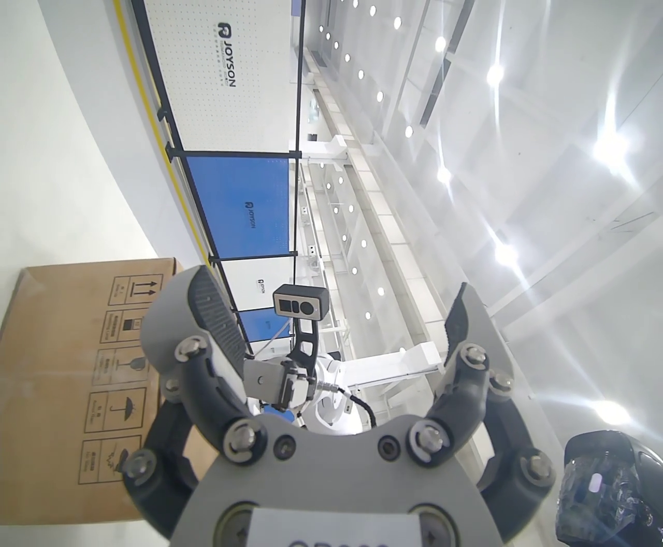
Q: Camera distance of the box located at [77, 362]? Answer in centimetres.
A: 20.7 centimetres
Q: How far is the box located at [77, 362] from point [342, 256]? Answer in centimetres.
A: 779.7 centimetres
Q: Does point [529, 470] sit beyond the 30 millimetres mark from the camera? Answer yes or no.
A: yes
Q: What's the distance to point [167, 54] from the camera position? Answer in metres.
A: 1.586 metres
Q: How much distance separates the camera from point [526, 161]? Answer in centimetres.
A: 376.3 centimetres
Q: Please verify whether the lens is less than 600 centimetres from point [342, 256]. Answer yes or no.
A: no
